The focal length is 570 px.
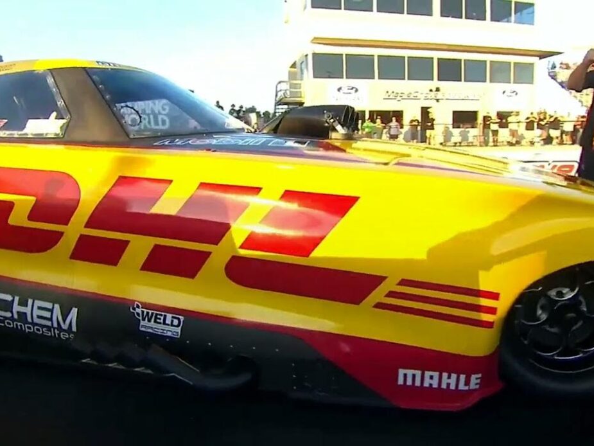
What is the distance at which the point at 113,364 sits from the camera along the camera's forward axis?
214 centimetres

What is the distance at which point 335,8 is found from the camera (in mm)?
29032

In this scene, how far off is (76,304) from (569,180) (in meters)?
1.95

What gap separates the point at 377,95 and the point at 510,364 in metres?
27.8

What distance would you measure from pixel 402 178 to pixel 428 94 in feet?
94.9

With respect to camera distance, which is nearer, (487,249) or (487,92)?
(487,249)

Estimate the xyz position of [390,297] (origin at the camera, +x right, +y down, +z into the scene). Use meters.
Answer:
(0.30, 0.24, 1.79)

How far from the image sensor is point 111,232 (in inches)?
79.5

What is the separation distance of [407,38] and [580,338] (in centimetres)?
2980

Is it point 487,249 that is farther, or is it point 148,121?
point 148,121

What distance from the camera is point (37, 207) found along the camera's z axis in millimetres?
2120

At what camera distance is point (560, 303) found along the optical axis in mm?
1899

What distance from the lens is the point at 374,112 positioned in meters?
28.4

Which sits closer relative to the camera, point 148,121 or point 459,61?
point 148,121

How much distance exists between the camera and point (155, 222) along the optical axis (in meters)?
1.96

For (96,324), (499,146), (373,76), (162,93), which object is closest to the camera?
(96,324)

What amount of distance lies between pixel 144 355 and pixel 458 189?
122 cm

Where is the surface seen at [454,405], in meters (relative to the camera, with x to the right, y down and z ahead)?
(0.51, 0.60, 1.83)

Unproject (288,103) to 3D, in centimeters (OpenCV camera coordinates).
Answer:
(-41, -601, 2854)

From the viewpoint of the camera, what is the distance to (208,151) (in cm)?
208

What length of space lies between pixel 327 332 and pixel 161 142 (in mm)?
998

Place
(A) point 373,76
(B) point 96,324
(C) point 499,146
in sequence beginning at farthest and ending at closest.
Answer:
(A) point 373,76, (C) point 499,146, (B) point 96,324

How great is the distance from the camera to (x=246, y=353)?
6.31 ft
